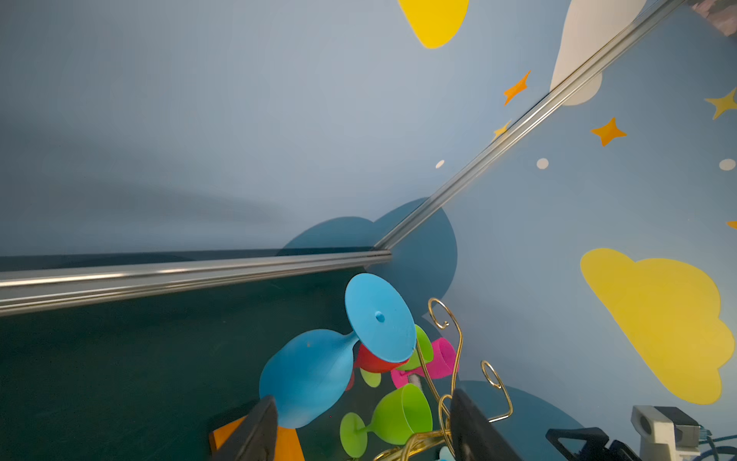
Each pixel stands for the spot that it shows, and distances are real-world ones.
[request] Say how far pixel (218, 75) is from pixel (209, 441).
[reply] 40.9 centimetres.
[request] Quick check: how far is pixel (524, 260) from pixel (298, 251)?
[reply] 59.9 centimetres.
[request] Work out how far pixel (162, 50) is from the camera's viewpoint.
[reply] 18.8 centimetres.
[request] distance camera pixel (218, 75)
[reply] 22.1 centimetres.
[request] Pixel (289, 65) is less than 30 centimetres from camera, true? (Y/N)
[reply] Y.
